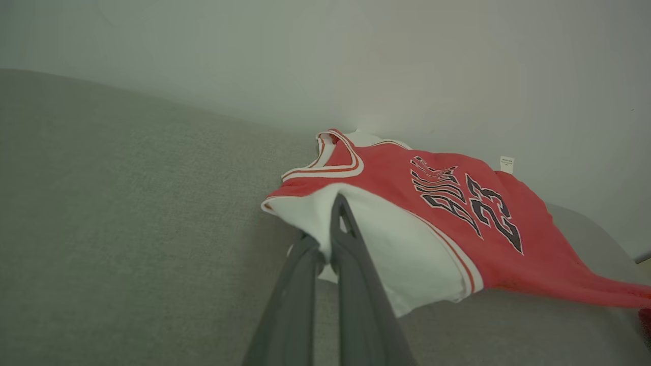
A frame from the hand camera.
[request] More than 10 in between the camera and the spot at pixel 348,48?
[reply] yes
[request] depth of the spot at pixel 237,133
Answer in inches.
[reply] 10.3
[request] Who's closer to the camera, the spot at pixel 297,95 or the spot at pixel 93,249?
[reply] spot at pixel 93,249
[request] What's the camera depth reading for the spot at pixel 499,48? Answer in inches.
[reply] 14.8
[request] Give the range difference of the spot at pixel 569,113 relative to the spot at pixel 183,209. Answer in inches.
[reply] 10.9
